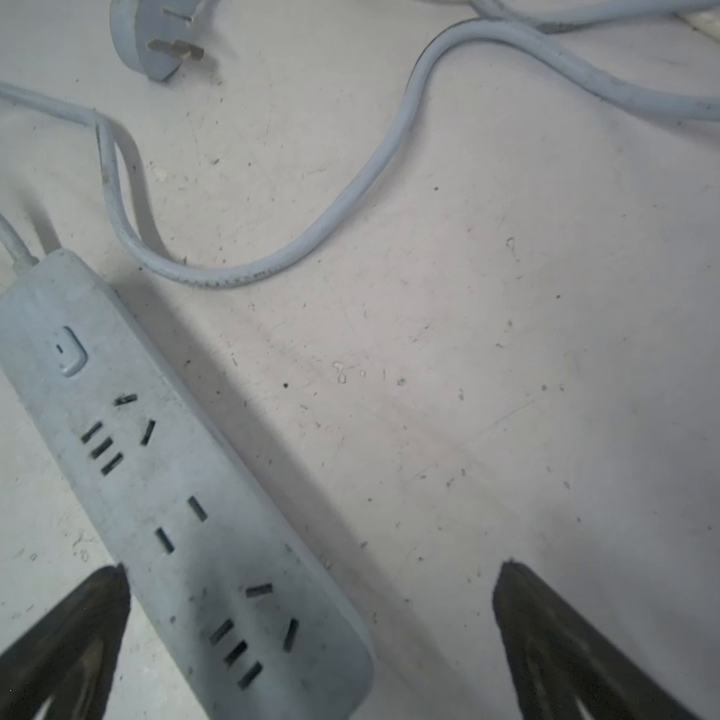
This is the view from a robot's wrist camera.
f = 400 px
Moving straight along its axis, the tool tip reaches the level of the plug at 145,46 after 171 mm.
In the photo, the plug at 145,46 is found to the left of the gripper.
For the fingertips to be even with the power strip at 261,628, the arm must advance 8 mm.
In this image, the power strip at 261,628 sits on the gripper's left.
